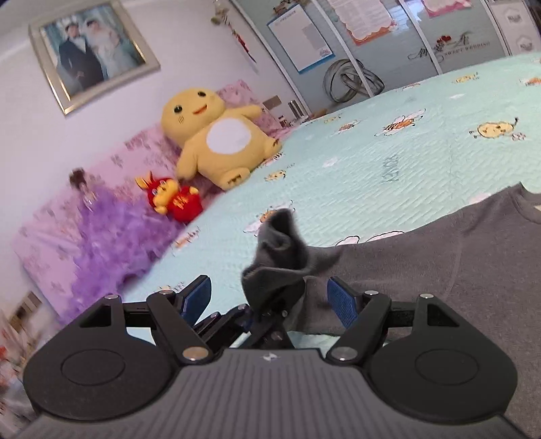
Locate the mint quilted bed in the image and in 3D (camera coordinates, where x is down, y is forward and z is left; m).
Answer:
[371, 162], at (-0.113, 0.454, -0.193)

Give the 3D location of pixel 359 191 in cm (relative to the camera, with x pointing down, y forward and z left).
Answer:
(-4.8, 39.6, -14.4)

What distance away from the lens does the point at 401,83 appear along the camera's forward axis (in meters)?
1.651

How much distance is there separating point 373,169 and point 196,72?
171.0 centimetres

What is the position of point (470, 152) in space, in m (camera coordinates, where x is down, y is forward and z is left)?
(-0.119, 0.325, -0.343)

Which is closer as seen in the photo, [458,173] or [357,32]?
[458,173]

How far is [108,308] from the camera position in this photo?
0.076m

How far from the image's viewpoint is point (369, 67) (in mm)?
1702

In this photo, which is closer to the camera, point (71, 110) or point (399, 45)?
point (71, 110)

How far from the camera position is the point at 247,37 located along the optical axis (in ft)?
6.370

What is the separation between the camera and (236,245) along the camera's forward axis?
444 millimetres

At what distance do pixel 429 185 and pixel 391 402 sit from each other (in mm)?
359

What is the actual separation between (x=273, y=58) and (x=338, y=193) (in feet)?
7.125

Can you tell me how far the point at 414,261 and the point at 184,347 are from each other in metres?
0.228

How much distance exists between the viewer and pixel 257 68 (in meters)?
2.085

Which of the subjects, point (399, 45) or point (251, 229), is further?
point (399, 45)

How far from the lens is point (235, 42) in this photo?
75.99 inches

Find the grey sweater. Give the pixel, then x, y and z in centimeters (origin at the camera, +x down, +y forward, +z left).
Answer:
[439,256], at (3.5, 20.7, -16.4)

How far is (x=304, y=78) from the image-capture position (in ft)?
6.703
